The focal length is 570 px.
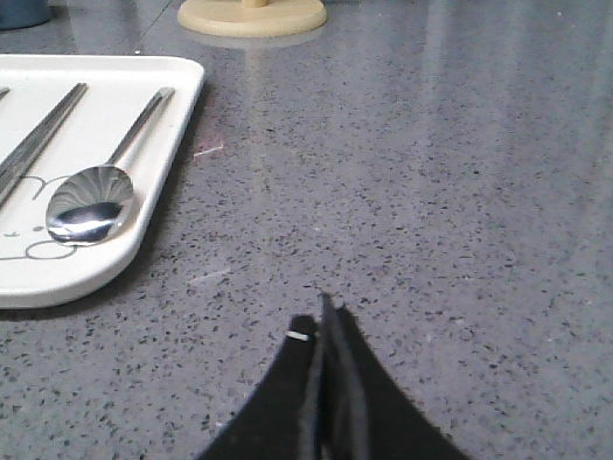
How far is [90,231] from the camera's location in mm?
248

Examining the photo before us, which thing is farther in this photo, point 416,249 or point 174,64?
point 174,64

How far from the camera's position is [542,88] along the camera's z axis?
409 mm

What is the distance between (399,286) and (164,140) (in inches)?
6.87

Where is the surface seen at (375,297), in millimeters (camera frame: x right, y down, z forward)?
(26, 26, 222)

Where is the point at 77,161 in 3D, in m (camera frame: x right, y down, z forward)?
(-0.123, -0.037, 0.311)

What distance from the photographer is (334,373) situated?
9.0 centimetres

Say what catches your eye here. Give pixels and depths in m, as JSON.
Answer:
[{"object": "tray", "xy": [167, 167], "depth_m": 0.288}]

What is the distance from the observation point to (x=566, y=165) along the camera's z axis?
0.311 metres

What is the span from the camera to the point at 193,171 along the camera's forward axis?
1.002 ft

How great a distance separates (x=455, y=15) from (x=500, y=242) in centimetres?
41.4

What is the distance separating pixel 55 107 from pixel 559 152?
305 mm

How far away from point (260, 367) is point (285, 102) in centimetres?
23.5

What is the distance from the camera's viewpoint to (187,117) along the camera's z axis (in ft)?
1.111

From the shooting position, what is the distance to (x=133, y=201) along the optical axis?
278mm

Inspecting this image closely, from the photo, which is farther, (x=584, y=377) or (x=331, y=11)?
(x=331, y=11)

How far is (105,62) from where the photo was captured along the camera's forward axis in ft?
1.374
